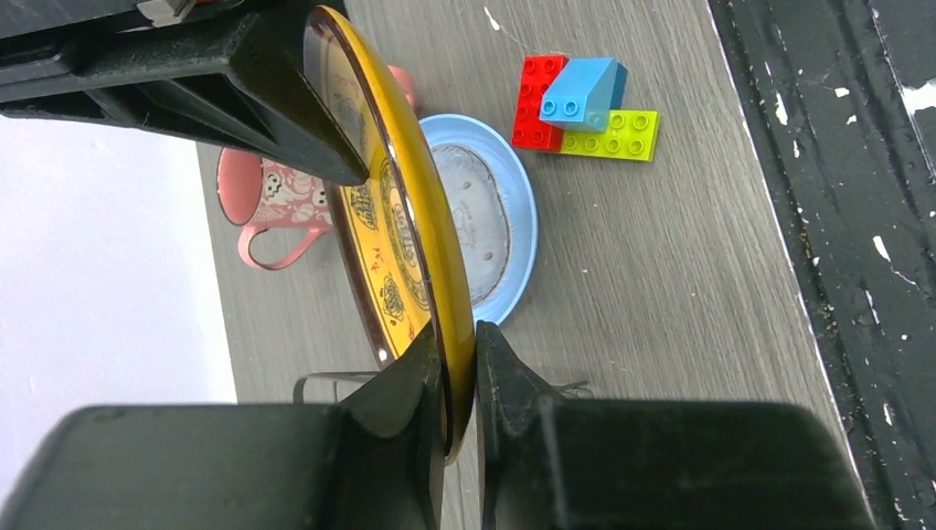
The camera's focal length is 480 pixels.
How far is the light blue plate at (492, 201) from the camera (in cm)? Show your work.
Real span ≈ 15.8 cm
Opposite edges: (464, 116), (517, 303)
Span in pixels = √((517 − 464)² + (303 − 116)²) = 194 px
Depth = focal length × real span / span in pixels = 480 × 15.8 / 194 = 39.1 cm
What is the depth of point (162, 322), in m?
0.665
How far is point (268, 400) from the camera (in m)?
0.640
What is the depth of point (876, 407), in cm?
25.9
